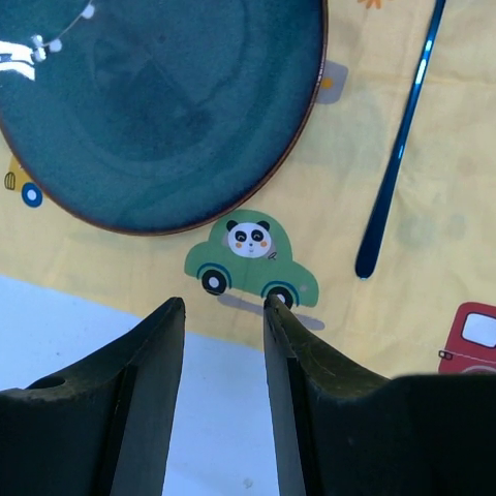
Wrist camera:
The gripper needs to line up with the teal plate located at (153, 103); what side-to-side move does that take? 4.6 cm to the left.
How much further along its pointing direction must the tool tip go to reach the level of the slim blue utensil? 10.7 cm.
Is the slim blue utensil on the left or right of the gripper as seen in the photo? Right.
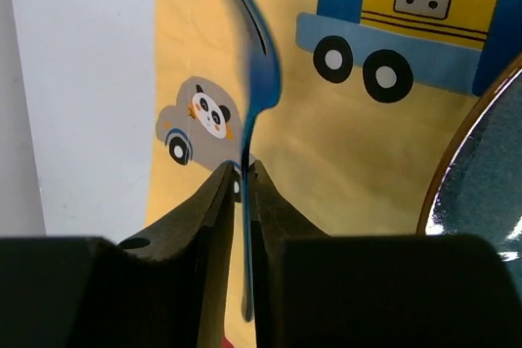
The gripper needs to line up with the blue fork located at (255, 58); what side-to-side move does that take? 0.6 cm to the right.
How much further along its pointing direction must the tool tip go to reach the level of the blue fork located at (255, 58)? 5.2 cm.
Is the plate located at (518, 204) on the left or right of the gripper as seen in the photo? Right.
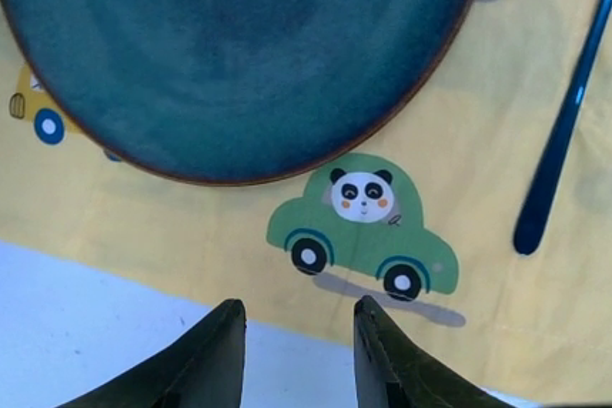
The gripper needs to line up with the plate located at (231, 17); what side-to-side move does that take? 3.1 cm to the left.
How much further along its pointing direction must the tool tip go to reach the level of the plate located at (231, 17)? 14.8 cm.
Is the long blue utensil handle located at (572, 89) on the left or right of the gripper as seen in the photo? Right.
